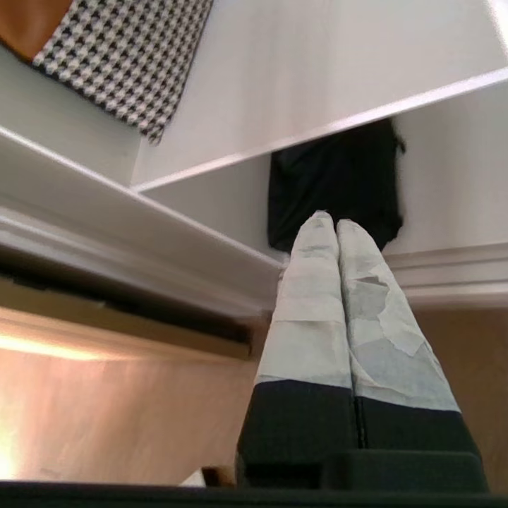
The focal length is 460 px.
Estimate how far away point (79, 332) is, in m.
0.955
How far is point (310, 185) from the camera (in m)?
1.043
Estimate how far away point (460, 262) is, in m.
0.894
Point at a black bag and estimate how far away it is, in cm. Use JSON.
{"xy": [331, 171], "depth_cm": 104.0}
